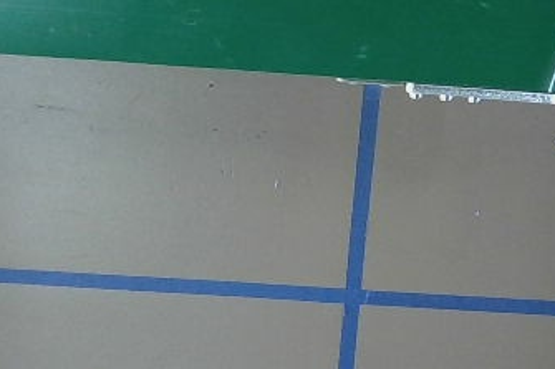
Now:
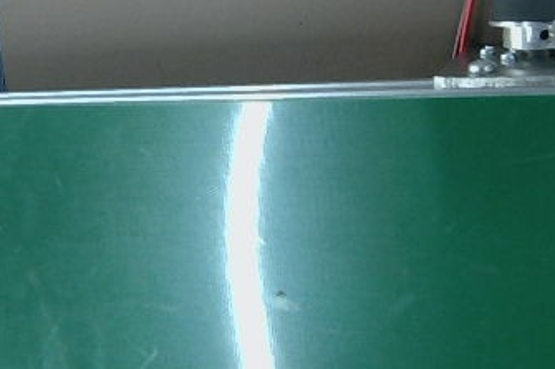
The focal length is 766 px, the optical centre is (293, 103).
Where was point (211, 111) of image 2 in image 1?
out of view
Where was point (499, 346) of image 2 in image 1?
out of view
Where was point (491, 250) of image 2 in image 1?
out of view
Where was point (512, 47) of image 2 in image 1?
out of view
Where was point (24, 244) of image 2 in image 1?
out of view
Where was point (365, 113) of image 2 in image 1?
out of view
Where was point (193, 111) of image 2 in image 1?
out of view
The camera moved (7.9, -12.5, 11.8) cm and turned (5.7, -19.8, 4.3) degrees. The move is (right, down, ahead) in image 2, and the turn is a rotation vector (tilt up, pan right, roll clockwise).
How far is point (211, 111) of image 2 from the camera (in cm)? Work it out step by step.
In image 1: out of view, so can't triangulate
Estimated depth: about 22.6 cm
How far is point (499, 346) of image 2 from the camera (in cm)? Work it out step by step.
In image 1: out of view, so can't triangulate
Estimated depth: about 21.0 cm
